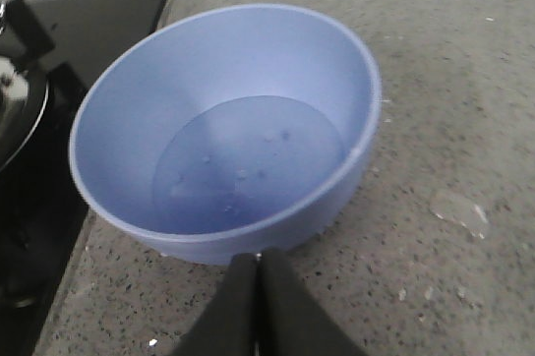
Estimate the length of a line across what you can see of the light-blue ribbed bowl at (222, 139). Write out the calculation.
Actual span ≈ 13.9 cm
Edge pixels: (72, 170), (380, 99)
Span in pixels = √((380 - 72)² + (170 - 99)²) = 316 px
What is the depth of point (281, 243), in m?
0.199
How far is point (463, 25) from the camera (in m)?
0.327
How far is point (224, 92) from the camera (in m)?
0.300
